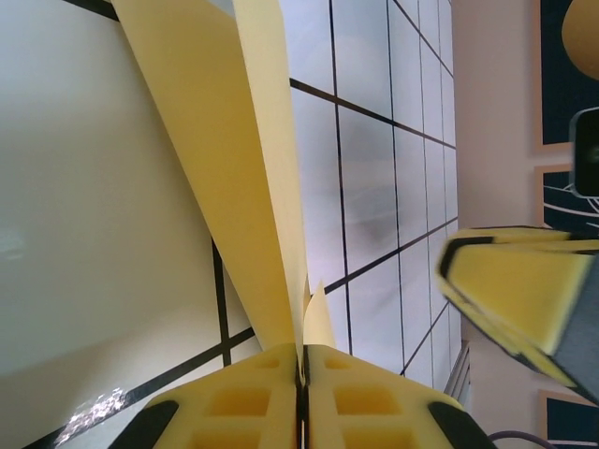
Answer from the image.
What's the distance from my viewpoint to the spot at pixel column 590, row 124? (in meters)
Looks like 0.17 m.

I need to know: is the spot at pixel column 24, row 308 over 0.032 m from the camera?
yes

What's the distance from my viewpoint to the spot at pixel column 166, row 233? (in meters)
I'd say 0.11 m.

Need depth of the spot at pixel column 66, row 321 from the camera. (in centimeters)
It's roughly 8 cm from the lens.

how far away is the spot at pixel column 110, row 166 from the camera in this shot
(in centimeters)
9 cm.

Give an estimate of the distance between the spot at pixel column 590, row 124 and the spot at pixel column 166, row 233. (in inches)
Estimated: 8 in.

